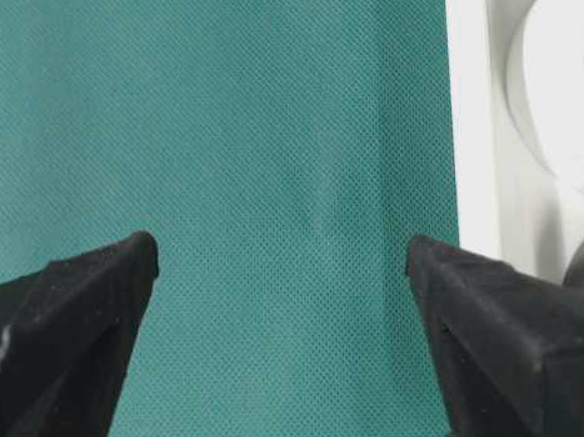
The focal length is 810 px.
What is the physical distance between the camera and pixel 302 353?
0.780 feet

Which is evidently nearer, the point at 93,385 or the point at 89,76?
the point at 93,385

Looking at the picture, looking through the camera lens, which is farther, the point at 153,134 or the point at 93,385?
the point at 153,134

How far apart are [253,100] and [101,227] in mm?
60

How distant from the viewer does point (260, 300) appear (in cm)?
24.0

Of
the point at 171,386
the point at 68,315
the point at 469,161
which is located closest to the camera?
the point at 68,315

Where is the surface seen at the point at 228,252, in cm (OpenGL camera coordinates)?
(-1.9, -1.0, -24.2)

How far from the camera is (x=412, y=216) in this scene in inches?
9.70

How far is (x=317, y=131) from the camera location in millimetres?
250

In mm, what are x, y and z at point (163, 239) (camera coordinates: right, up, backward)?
(-38, -6, -242)

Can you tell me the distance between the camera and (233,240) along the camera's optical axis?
24.3 cm

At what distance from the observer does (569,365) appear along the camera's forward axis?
9.0 centimetres

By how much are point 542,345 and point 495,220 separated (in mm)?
116

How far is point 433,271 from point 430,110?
0.120m

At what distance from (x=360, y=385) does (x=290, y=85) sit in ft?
0.307

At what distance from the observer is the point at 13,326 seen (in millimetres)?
95

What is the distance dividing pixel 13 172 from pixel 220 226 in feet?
0.210

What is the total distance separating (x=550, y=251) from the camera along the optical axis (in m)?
0.245

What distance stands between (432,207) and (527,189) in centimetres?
3.0

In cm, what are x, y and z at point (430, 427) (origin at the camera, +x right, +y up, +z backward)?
(4.0, -6.1, -23.6)

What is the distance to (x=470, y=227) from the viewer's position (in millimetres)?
208

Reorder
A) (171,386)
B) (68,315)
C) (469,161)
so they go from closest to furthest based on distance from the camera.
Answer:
(68,315), (469,161), (171,386)

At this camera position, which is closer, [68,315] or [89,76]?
[68,315]
